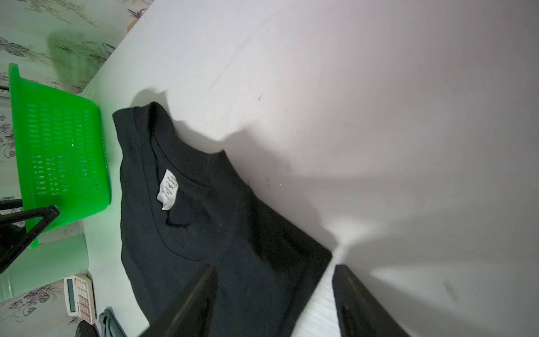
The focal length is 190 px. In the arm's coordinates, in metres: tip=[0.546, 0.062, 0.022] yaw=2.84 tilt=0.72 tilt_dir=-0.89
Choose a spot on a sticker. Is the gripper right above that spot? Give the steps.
Sticker: at (169, 184)
Where the gripper would land: (287, 261)
Offset right in the picture ≈ -0.130 m
Offset up in the picture ≈ 0.027 m
Picture right, in the arm's axes = (cos(yaw), sin(yaw)) = (cos(2.84), sin(2.84)) = (-0.955, 0.297)
Picture up, in the arm's axes = (-sin(yaw), cos(yaw)) = (-0.297, -0.955)
Move = offset right * picture right + offset up * picture up = -0.130 * (-0.955, 0.297) + 0.027 * (-0.297, -0.955) = (0.116, -0.064) m
Goal = tip + move = (0.546, 0.062) + (0.116, -0.064) = (0.662, -0.002) m
Distance to move = sqrt(0.116^2 + (-0.064)^2) = 0.132 m
Lined up (within 0.02 m)? 0.132 >= 0.02, so no
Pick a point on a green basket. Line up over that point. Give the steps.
Green basket: at (57, 120)
Where the gripper would land: (287, 261)
Offset right in the picture ≈ -0.390 m
Offset up in the picture ≈ 0.099 m
Picture right, in the arm's axes = (cos(yaw), sin(yaw)) = (cos(2.84), sin(2.84)) = (-0.955, 0.297)
Picture up, in the arm's axes = (-sin(yaw), cos(yaw)) = (-0.297, -0.955)
Move = offset right * picture right + offset up * picture up = -0.390 * (-0.955, 0.297) + 0.099 * (-0.297, -0.955) = (0.343, -0.210) m
Goal = tip + move = (0.546, 0.062) + (0.343, -0.210) = (0.889, -0.148) m
Distance to move = sqrt(0.343^2 + (-0.210)^2) = 0.402 m
Lined up already (within 0.02 m)? 0.402 >= 0.02, so no
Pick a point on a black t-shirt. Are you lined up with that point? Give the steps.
Black t-shirt: at (219, 228)
Where the gripper would land: (287, 261)
Offset right in the picture ≈ -0.052 m
Offset up in the picture ≈ 0.007 m
Picture right, in the arm's axes = (cos(yaw), sin(yaw)) = (cos(2.84), sin(2.84)) = (-0.955, 0.297)
Picture up, in the arm's axes = (-sin(yaw), cos(yaw)) = (-0.297, -0.955)
Move = offset right * picture right + offset up * picture up = -0.052 * (-0.955, 0.297) + 0.007 * (-0.297, -0.955) = (0.048, -0.022) m
Goal = tip + move = (0.546, 0.062) + (0.048, -0.022) = (0.594, 0.040) m
Distance to move = sqrt(0.048^2 + (-0.022)^2) = 0.053 m
Lined up (within 0.02 m)? 0.053 >= 0.02, so no
